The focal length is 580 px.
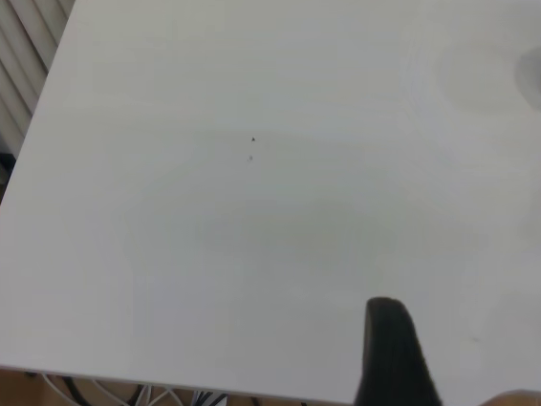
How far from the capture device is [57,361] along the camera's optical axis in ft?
1.495

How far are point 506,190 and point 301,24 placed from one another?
266 millimetres

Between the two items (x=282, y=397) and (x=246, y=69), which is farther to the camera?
(x=246, y=69)

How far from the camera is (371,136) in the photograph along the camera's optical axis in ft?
1.803

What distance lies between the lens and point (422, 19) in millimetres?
615

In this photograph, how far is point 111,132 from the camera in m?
0.553

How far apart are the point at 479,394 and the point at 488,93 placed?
0.288 meters

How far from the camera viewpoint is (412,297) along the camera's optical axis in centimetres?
47.8

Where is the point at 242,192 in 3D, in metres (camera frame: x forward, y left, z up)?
(0.523, 0.025, 0.009)

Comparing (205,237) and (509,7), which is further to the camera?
(509,7)

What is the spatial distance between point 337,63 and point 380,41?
0.053 metres

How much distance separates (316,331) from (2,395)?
0.960 metres

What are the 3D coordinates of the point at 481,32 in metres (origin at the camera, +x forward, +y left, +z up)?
(0.606, -0.217, 0.176)

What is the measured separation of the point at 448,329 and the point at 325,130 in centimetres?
21.1

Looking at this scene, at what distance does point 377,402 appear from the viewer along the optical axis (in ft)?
0.281

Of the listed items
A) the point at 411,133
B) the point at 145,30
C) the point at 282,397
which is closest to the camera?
the point at 282,397

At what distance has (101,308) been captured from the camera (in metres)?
0.475

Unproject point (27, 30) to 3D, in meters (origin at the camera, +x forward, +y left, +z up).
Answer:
(0.949, 0.386, 0.275)

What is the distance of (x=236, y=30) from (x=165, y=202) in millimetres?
208

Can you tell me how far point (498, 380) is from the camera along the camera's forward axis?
0.448 meters

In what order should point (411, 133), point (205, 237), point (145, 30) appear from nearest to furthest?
point (205, 237), point (411, 133), point (145, 30)

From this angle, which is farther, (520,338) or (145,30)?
(145,30)

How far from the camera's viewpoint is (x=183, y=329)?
0.466m
